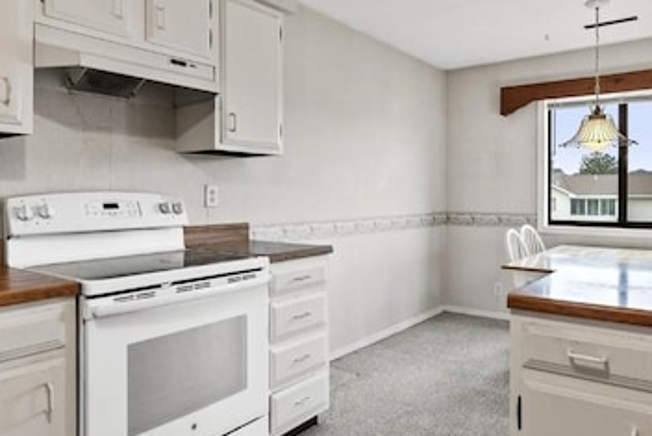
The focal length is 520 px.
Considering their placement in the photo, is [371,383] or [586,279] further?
[371,383]

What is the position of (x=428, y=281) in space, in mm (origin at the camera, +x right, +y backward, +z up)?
(1013, -5049, -605)

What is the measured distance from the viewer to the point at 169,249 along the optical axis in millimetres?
2597

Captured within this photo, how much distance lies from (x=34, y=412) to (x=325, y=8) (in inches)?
115

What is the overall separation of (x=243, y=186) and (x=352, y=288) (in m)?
1.37

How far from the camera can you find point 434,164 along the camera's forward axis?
511cm

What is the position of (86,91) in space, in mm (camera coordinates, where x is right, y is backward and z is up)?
(-1036, -2343, 553)

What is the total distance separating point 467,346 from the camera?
13.5 ft

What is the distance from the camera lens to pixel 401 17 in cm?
372

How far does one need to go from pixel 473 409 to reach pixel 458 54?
3112 millimetres

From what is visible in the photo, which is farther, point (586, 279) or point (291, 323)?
point (291, 323)

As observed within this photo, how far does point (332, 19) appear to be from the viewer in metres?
3.78

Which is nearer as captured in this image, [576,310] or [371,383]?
[576,310]

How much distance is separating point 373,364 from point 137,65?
8.34ft

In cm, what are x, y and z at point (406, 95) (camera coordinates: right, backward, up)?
(75, -468, 112)

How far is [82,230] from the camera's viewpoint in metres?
2.24

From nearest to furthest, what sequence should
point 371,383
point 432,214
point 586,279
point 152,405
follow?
point 586,279
point 152,405
point 371,383
point 432,214

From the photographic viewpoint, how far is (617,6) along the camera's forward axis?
3358mm

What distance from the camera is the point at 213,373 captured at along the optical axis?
2.14 meters

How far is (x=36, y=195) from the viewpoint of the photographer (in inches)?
84.0

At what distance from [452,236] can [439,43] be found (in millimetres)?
1930

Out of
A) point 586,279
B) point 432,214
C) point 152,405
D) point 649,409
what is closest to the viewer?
point 649,409

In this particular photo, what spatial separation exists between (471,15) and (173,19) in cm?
224
